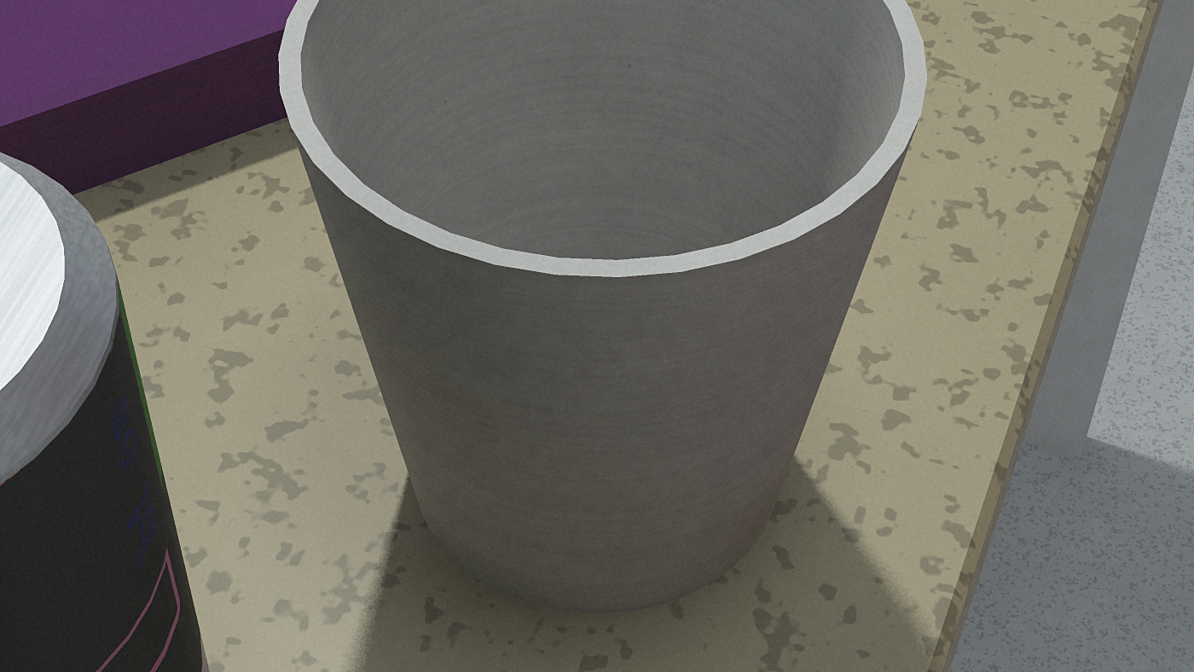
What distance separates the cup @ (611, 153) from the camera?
Somewhere near 335 mm.
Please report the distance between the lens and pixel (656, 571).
About 311 mm.
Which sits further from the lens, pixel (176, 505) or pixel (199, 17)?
It would be pixel (199, 17).
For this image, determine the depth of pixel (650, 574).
Close to 312 mm.
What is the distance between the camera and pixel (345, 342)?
It's about 360 mm away.
